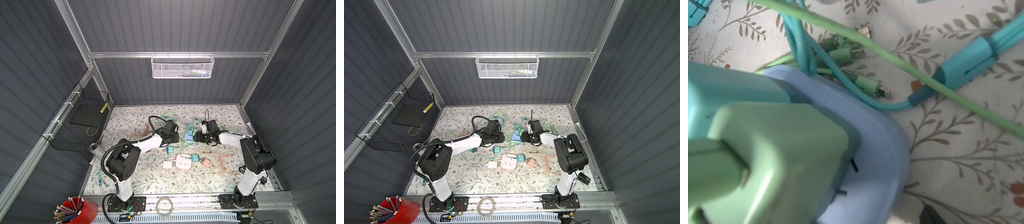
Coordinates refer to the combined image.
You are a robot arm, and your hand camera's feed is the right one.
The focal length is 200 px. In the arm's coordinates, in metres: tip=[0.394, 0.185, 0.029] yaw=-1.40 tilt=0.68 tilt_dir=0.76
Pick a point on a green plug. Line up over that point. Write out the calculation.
Green plug: at (772, 172)
Going straight down, the gripper lands at: (858, 215)
Gap right in the picture ≈ 0.005 m, after correcting for the viewing angle (in raw pixels, the point is left of the landing spot)
Gap up in the picture ≈ 0.032 m
Picture right, in the arm's axes = (cos(yaw), sin(yaw)) = (cos(-1.40), sin(-1.40)) = (0.170, -0.985)
Picture up, in the arm's axes = (-sin(yaw), cos(yaw)) = (0.985, 0.170)
Move = gap right × picture right + gap up × picture up = 0.005 × (0.170, -0.985) + 0.032 × (0.985, 0.170) = (0.032, 0.001) m
New position = tip + move = (0.394, 0.185) + (0.032, 0.001) = (0.426, 0.186) m
Length of the move = √(0.032² + 0.001²) = 0.032 m
Lined up before the move (within 0.02 m)? 0.032 ≥ 0.02, so no
